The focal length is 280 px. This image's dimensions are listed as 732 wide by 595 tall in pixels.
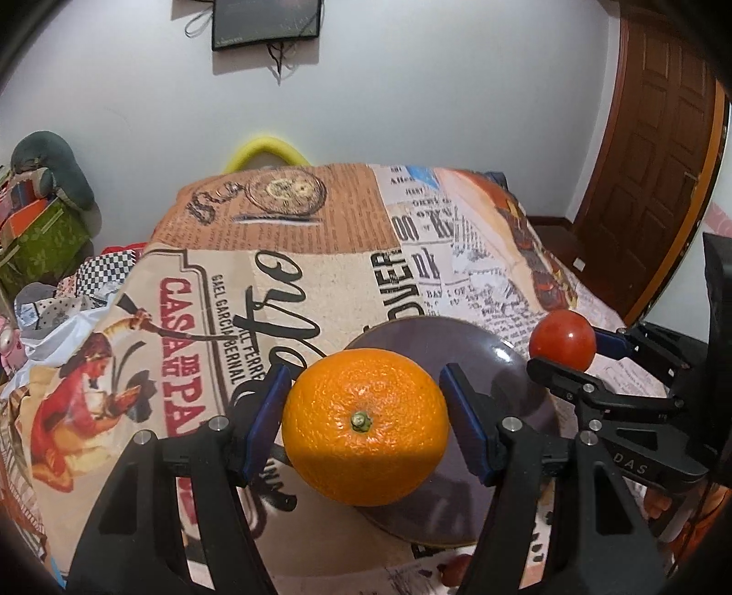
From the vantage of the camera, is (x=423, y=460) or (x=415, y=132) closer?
(x=423, y=460)

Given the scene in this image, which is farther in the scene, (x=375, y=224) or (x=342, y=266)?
(x=375, y=224)

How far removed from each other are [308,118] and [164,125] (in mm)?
607

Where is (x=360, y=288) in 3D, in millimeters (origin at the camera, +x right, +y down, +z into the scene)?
(-7, -7, 309)

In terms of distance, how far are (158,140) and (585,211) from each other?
2.555 meters

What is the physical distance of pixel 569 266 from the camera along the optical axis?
139.6cm

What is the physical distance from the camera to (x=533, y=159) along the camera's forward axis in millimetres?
1329

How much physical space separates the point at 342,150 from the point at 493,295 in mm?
1027

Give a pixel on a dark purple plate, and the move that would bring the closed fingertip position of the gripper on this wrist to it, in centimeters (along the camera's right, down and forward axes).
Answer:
[481, 348], offset (10.3, 1.4, 10.5)

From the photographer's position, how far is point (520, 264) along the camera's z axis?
335mm

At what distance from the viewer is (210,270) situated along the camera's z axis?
0.289 m

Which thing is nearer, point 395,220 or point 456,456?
point 456,456

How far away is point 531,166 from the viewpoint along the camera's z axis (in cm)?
136.5

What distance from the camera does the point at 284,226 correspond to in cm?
35.5

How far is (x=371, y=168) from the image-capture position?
48.5 cm

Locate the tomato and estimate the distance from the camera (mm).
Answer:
(563, 340), 135 mm

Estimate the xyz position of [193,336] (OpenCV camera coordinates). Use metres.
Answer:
(-0.167, 0.040, 0.232)

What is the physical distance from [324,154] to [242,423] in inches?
46.95

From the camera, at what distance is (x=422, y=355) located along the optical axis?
8.95 inches

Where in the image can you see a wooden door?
(659, 151)
